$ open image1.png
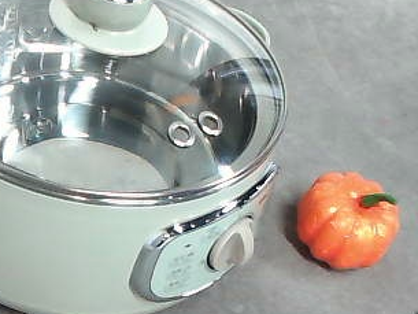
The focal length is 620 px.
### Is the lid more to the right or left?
left

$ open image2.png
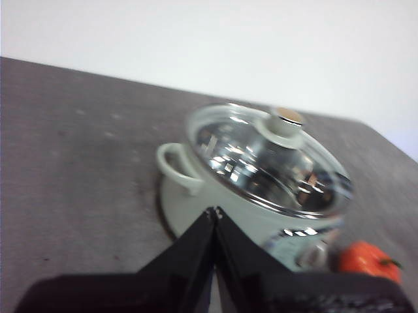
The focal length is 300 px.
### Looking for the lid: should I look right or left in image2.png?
right

